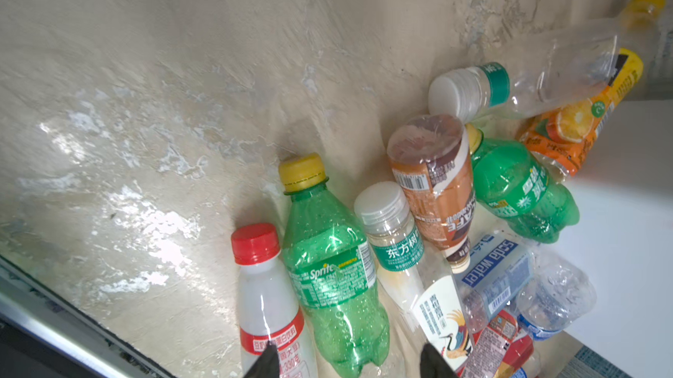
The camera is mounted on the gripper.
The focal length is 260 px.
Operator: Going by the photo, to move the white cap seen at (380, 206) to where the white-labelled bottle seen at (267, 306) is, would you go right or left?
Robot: Left.
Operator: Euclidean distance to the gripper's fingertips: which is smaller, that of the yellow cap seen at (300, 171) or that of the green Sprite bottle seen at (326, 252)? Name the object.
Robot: The green Sprite bottle.
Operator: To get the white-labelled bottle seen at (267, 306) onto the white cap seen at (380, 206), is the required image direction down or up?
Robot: Up.
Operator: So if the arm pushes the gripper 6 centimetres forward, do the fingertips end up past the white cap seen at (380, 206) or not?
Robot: No.
